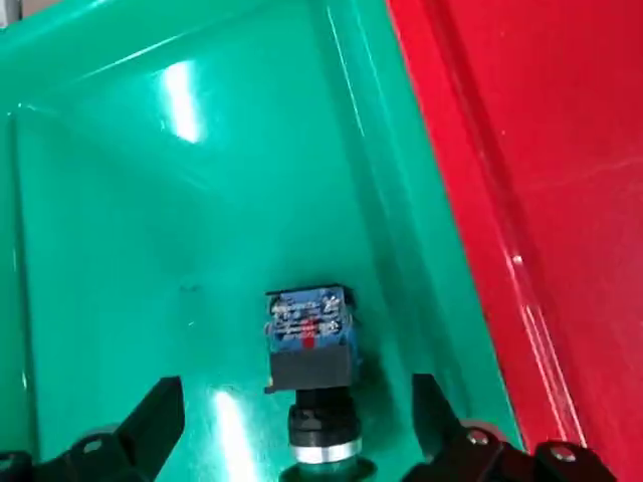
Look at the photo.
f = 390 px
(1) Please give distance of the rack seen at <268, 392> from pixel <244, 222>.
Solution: I can't find the rack in this picture.
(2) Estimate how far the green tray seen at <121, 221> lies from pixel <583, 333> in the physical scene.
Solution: Pixel <583, 333> and the green tray seen at <121, 221> are 23.3 centimeters apart.
